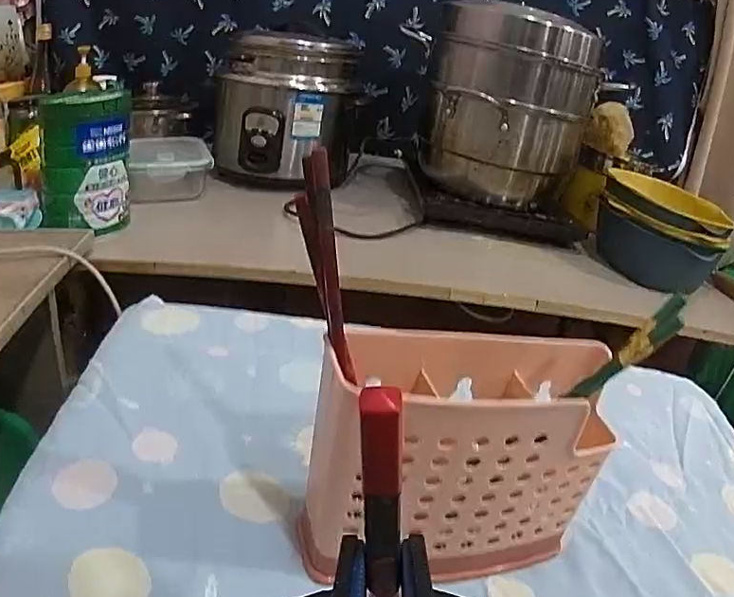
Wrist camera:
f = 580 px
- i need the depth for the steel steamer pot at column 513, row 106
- 820 mm
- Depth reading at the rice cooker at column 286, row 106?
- 891 mm
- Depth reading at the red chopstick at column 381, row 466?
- 99 mm
